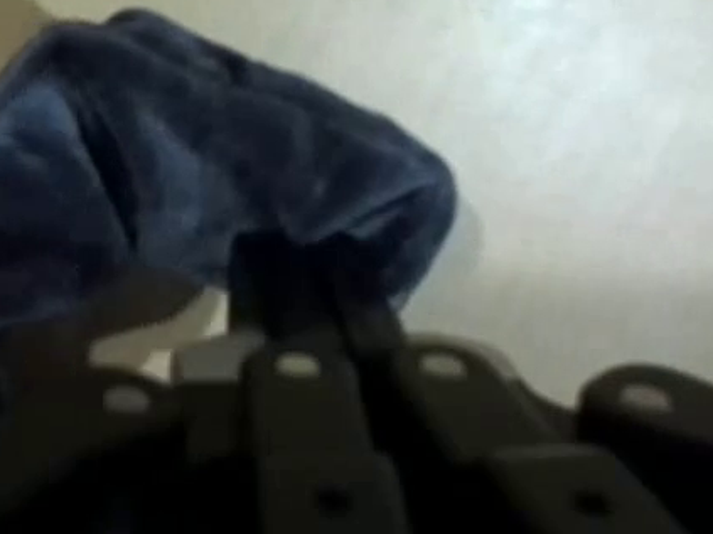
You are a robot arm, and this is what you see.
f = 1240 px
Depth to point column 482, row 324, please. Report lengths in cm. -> 24.4 centimeters
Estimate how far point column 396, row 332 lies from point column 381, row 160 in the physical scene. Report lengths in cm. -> 3.3 centimeters
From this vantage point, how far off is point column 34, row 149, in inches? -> 6.8 inches
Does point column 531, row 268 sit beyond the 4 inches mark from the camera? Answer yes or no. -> yes
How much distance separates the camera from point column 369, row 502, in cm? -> 10.2 centimeters
